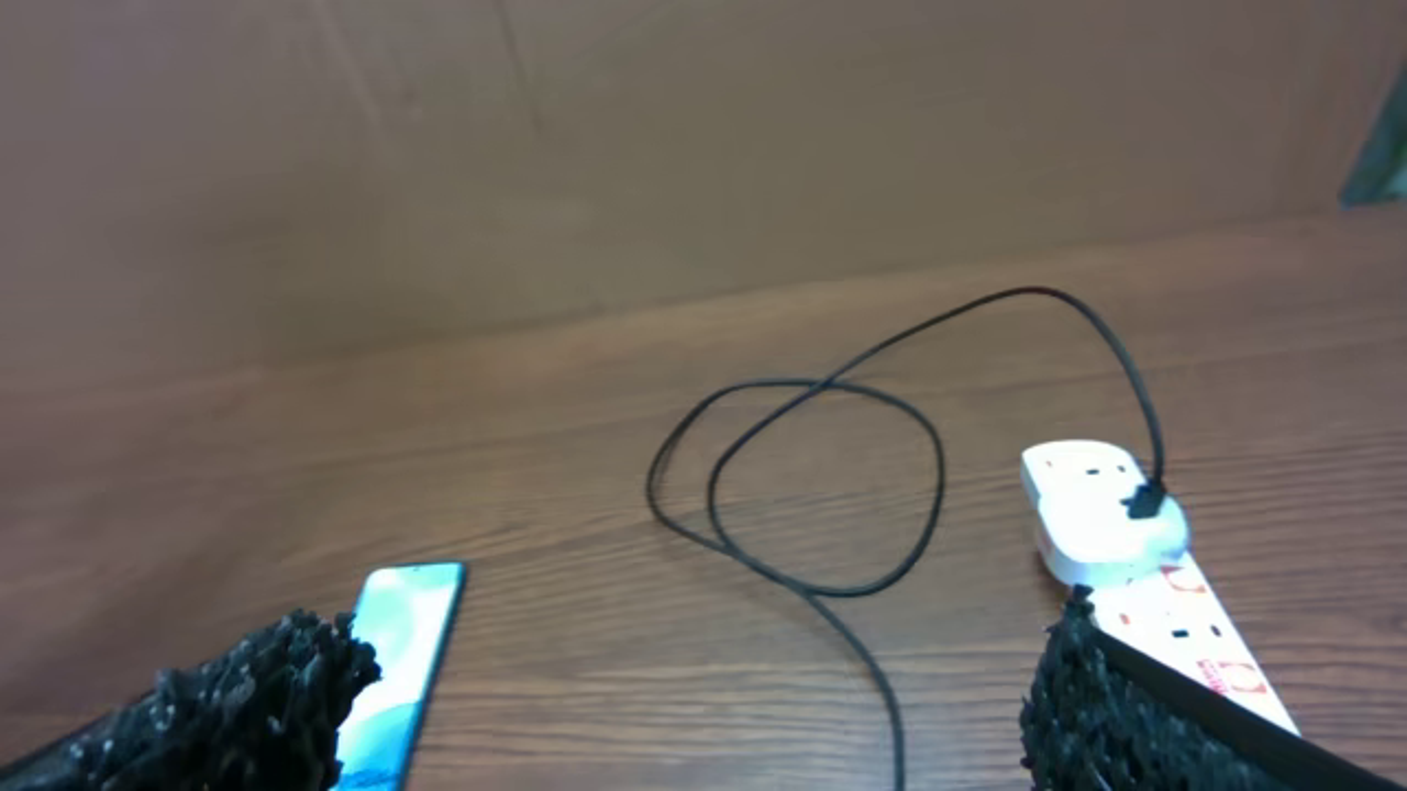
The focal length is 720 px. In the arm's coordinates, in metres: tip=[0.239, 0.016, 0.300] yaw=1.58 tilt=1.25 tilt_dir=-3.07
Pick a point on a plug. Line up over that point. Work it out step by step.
Plug: at (1111, 528)
Where the gripper would land: below the image
Error right in the image ≈ 0.174 m
Error up in the image ≈ 0.178 m
Image right, in the arm's axes = (cos(yaw), sin(yaw)) = (cos(1.58), sin(1.58)) = (-0.009, 1.000)
Image up, in the arm's axes = (-sin(yaw), cos(yaw)) = (-1.000, -0.009)
Move = error right · image right + error up · image up = 0.174 · (-0.009, 1.000) + 0.178 · (-1.000, -0.009) = (-0.180, 0.172) m
Goal = tip + move = (0.239, 0.016) + (-0.180, 0.172) = (0.059, 0.188) m
Distance to move = √((-0.180)² + 0.172²) = 0.249 m
Lined up before the move (within 0.02 m)? 0.249 ≥ 0.02, so no
